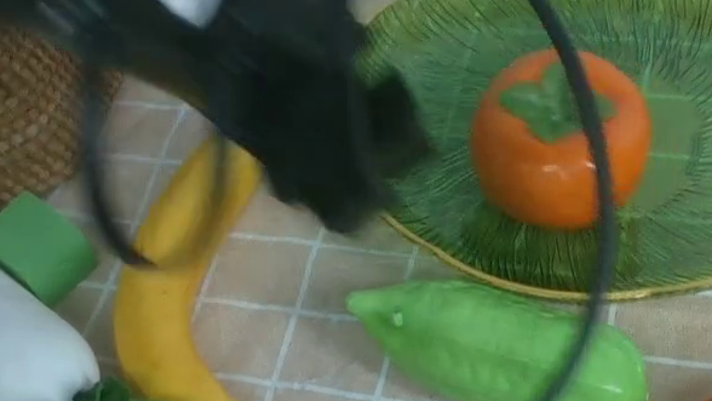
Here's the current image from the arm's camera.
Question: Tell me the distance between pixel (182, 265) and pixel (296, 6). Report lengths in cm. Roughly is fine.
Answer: 22 centimeters

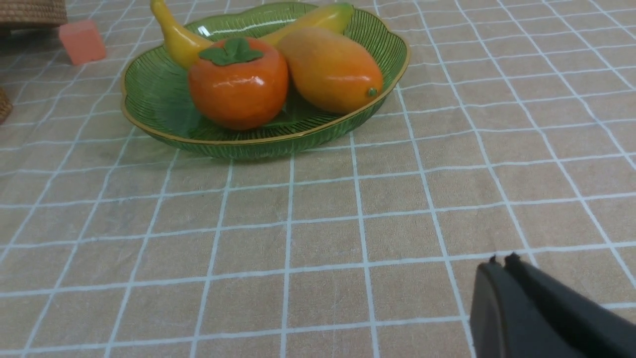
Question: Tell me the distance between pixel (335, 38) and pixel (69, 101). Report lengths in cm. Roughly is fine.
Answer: 28 centimeters

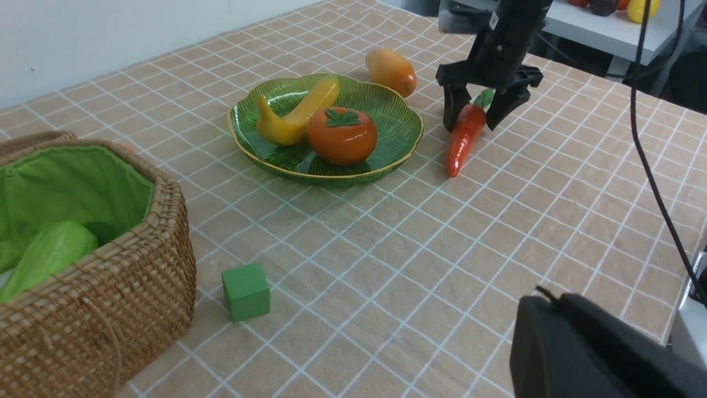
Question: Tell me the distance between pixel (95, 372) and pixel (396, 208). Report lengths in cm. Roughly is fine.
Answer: 36 centimeters

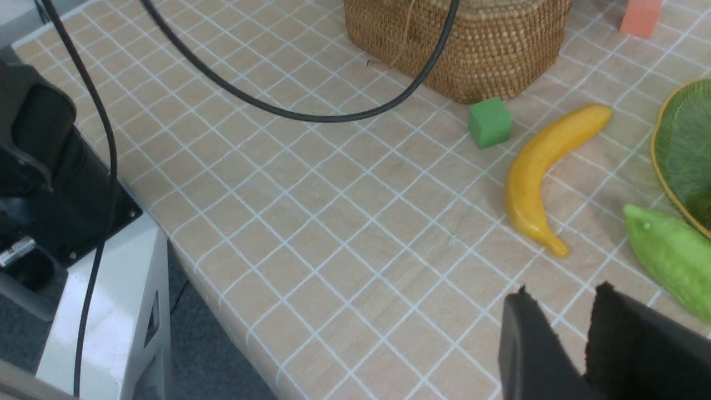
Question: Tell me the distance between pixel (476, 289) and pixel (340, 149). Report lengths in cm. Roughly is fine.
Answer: 22 centimeters

